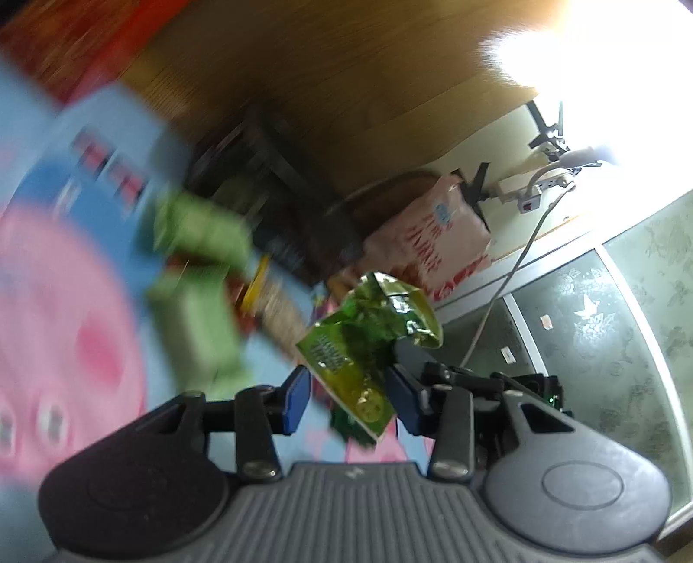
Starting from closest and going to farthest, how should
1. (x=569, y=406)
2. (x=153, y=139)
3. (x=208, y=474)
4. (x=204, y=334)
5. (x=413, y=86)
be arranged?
(x=208, y=474) → (x=204, y=334) → (x=153, y=139) → (x=413, y=86) → (x=569, y=406)

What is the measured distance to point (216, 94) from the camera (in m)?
0.28

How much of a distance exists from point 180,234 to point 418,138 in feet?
1.05

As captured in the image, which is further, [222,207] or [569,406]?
[569,406]

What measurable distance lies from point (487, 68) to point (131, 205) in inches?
16.25

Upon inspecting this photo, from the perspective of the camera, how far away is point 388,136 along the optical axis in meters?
0.38

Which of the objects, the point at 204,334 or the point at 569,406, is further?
the point at 569,406

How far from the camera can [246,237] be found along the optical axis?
0.26m

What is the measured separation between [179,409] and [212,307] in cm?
12.6

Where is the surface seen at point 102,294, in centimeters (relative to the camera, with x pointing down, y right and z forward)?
(-0.1, -14.4, 14.2)

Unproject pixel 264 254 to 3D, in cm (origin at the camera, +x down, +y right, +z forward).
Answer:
(-4.4, -9.5, 33.0)

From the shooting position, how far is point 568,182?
449 millimetres

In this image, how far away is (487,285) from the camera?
732 mm

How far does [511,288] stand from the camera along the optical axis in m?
0.70

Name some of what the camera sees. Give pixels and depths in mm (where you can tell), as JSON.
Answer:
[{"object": "power strip", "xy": [539, 186]}, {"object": "wooden floor", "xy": [347, 87], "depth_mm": 310}, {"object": "green foil snack packet", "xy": [368, 342]}, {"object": "blue mat", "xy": [65, 173]}]

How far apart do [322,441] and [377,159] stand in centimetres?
35.3

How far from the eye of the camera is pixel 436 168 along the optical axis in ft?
1.51

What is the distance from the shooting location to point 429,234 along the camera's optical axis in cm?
47.1
